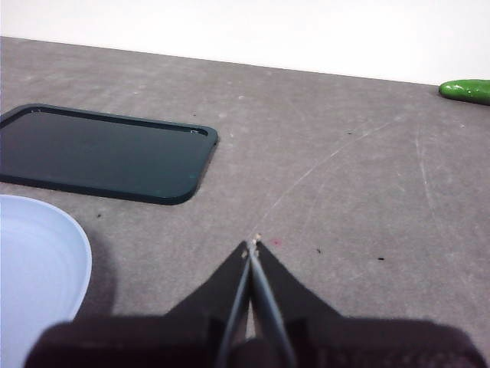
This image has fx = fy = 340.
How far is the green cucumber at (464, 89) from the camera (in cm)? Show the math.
Physical span ≈ 3.7 cm
Endpoints: (464, 80), (464, 100)
Span in pixels = 100 − 80 = 20 px
Depth = focal length × physical span / span in pixels = 340 × 3.7 / 20 = 62.9 cm
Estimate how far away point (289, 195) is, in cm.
35.2
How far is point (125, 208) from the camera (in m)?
0.317
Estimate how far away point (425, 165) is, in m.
0.425
